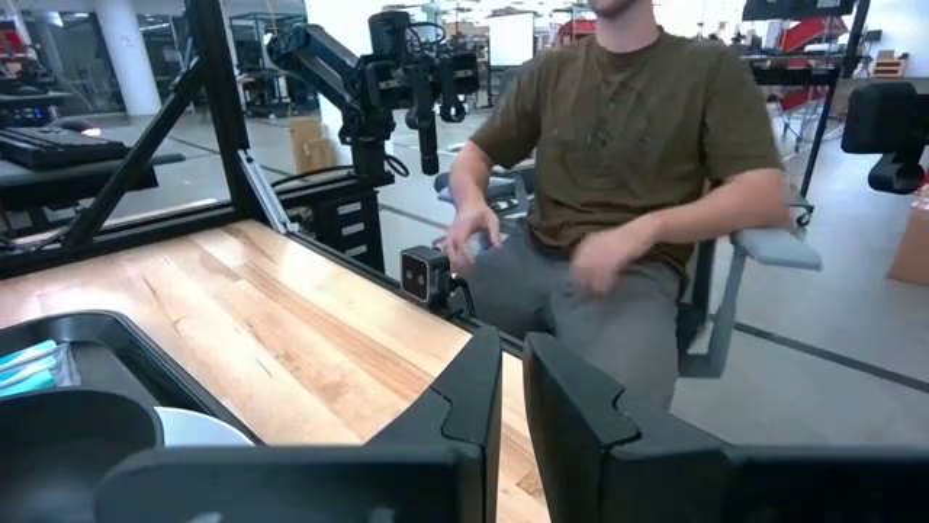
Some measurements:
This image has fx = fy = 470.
How much do the fingers need to go left or right to get in line with the dark bowl at x=76, y=429? Use a full sentence.
With respect to the gripper tips, the lateral displacement of the dark bowl at x=76, y=429 is 21.0 centimeters left.
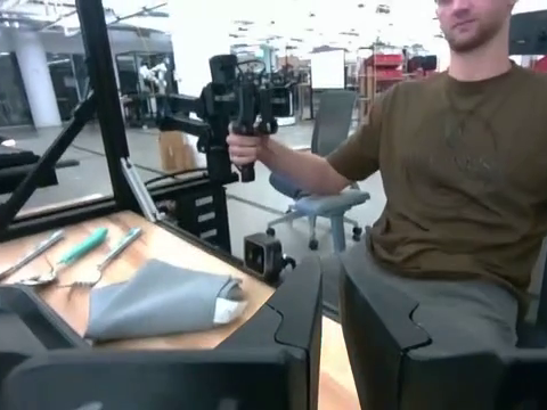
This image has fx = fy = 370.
How much do the fingers need to go left or right to get in line with the grey napkin at x=174, y=300? Use a full sentence.
With respect to the gripper tips, the lateral displacement of the grey napkin at x=174, y=300 is 14.6 centimeters left.
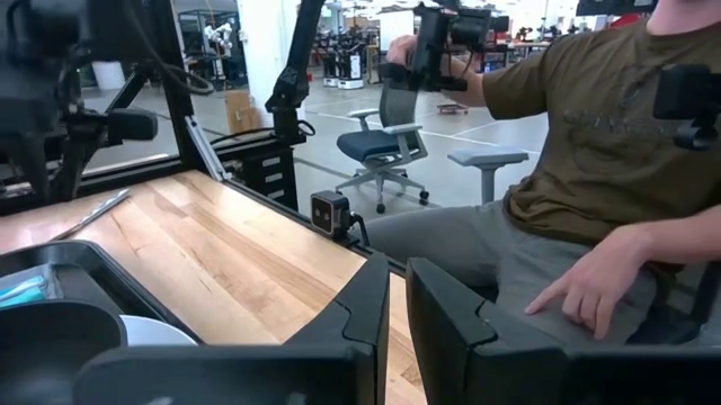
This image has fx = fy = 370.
How much do the fingers need to go left or right to get in line with the dark bowl at x=56, y=332? Use a full sentence.
With respect to the gripper tips, the lateral displacement of the dark bowl at x=56, y=332 is 21.1 centimeters left.
